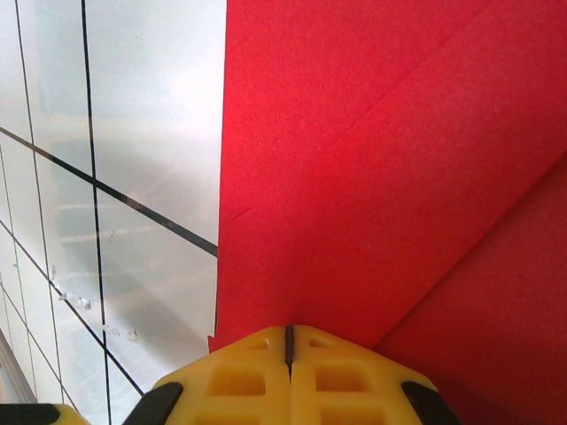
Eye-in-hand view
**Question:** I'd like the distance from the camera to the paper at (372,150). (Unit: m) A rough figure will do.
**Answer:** Looks like 0.07 m.

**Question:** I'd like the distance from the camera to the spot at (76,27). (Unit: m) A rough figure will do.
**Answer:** Looks like 0.15 m.

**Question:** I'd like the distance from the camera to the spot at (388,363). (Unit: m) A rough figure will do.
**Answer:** Looks like 0.07 m.

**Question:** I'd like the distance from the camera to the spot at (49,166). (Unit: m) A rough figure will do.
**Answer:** Looks like 0.22 m.

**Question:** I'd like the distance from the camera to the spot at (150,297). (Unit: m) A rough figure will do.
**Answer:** Looks like 0.15 m.

